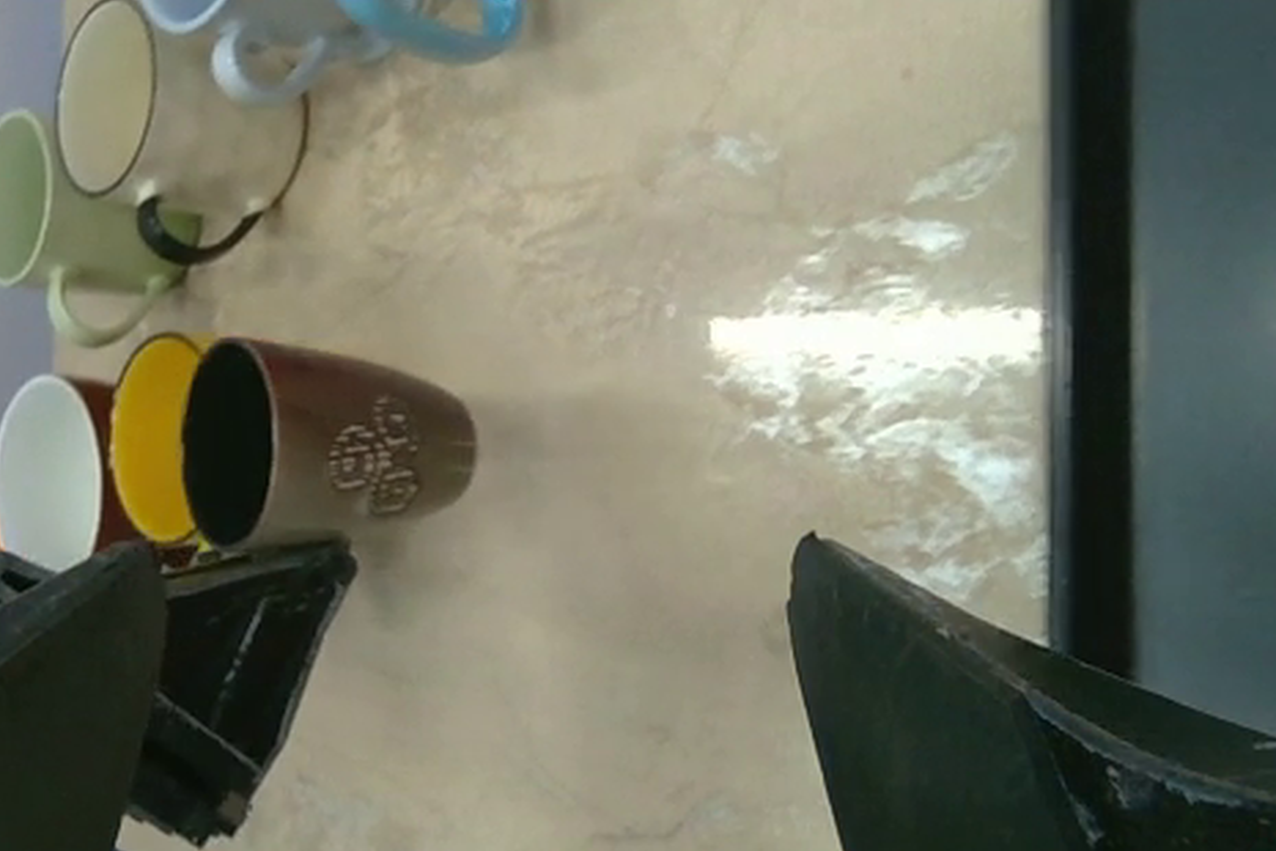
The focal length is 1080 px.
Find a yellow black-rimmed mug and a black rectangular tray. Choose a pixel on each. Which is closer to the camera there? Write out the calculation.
Yellow black-rimmed mug: at (152, 443), depth ~ 47.4 cm
Black rectangular tray: at (1233, 174), depth ~ 26.9 cm
Compare the depths: 26.9 < 47.4
Closer to the camera: black rectangular tray
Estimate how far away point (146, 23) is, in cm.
45.6
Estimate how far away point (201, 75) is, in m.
0.466
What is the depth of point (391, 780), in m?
0.474
